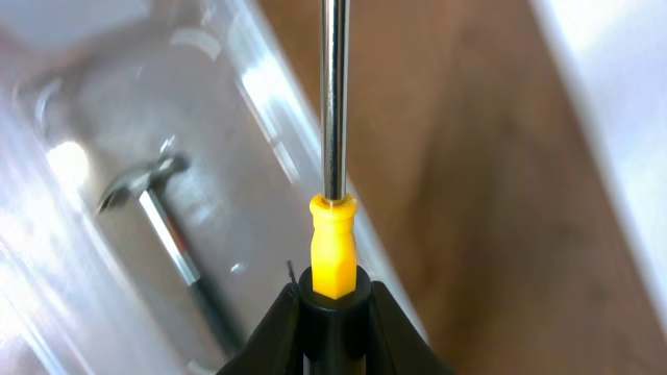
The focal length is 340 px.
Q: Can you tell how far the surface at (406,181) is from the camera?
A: 33.3 centimetres
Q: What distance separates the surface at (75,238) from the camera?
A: 26.2 centimetres
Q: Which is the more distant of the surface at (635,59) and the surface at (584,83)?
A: The surface at (584,83)
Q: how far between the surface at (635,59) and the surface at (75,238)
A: 49.2 centimetres
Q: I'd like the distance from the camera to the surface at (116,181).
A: 26.8 centimetres
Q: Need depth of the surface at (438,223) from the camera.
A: 34.2 centimetres
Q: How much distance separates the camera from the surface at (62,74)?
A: 25.8 centimetres
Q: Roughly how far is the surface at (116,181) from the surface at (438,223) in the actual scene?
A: 29.3 centimetres
